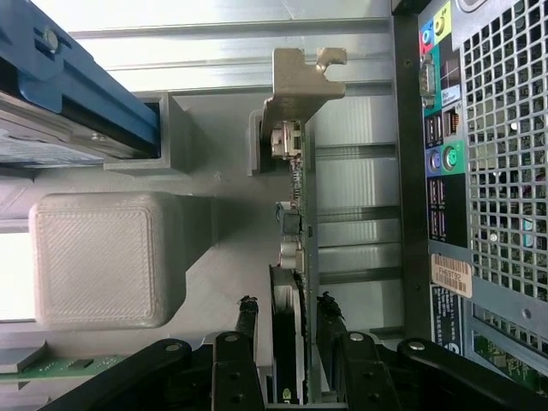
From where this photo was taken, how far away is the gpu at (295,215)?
~5.5 in
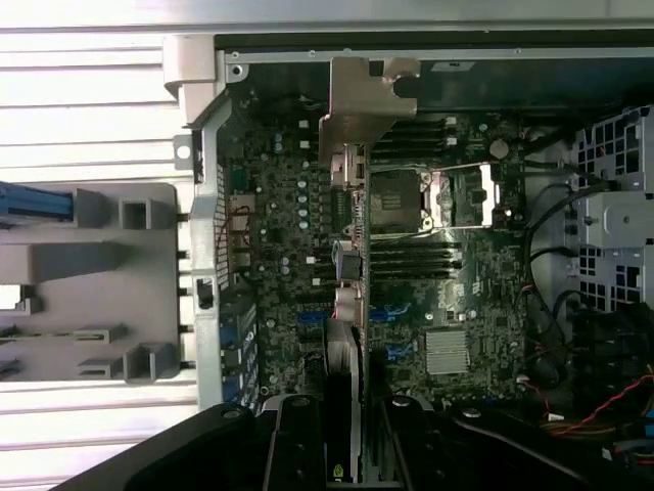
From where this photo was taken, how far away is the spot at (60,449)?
~17.1 in
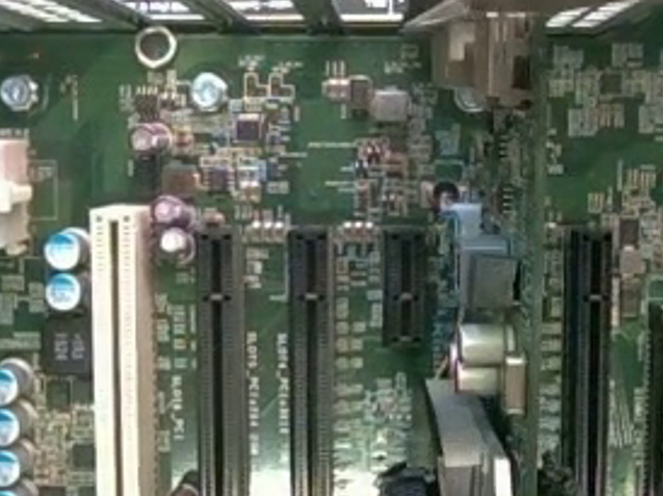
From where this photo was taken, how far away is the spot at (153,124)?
~8.3 in
